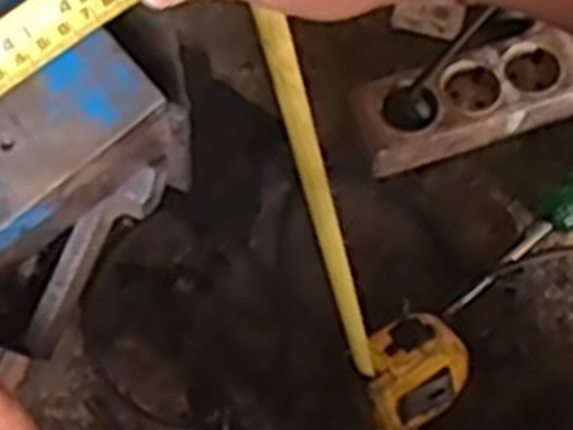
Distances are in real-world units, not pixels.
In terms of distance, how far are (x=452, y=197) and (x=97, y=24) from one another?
0.412 m

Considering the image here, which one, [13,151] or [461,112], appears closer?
[13,151]

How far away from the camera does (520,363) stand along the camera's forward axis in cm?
75.2

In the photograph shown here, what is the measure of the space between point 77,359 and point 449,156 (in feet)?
0.926

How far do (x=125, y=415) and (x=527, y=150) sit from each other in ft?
1.082

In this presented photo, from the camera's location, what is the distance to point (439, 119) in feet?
2.532

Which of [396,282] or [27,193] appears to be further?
[396,282]

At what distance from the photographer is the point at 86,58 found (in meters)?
0.434

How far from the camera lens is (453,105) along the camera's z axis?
78.6 cm

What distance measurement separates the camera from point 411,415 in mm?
712

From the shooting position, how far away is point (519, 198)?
31.80 inches

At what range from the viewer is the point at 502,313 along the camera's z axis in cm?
76.8

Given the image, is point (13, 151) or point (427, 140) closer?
point (13, 151)

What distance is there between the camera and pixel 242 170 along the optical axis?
2.548 feet

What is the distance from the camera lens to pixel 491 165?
81.5 centimetres

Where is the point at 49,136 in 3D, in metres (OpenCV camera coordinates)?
(-0.087, -0.029, 0.425)

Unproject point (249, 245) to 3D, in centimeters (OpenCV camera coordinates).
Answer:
(-2.5, 2.0, 77.9)

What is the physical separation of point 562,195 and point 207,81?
0.249 metres

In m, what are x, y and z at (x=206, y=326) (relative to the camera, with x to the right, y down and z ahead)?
(-0.053, 0.073, 0.761)

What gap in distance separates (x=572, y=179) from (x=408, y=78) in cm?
12.8

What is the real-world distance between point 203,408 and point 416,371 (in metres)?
0.147
